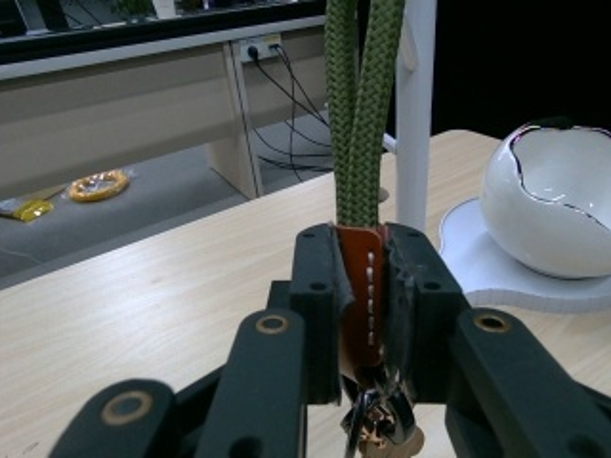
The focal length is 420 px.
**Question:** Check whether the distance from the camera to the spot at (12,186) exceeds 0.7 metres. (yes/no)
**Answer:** yes

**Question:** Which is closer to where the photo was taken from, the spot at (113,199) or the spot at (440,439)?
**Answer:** spot at (440,439)

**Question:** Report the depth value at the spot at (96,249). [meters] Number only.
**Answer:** 1.74

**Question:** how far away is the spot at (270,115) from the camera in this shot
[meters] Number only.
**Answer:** 1.75

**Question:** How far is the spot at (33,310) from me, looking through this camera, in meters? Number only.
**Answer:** 0.38

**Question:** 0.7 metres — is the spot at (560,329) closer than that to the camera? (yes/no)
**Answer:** yes

